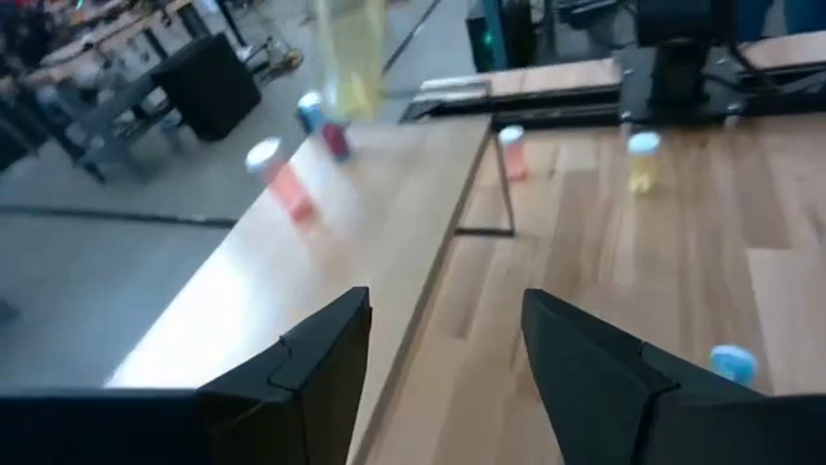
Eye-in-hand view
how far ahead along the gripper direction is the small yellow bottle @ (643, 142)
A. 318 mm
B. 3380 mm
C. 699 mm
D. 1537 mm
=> A
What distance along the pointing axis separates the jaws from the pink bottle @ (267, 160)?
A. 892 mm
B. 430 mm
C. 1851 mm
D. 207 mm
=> D
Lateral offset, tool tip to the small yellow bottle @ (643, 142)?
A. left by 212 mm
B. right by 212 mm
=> B
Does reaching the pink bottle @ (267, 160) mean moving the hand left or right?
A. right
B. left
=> B
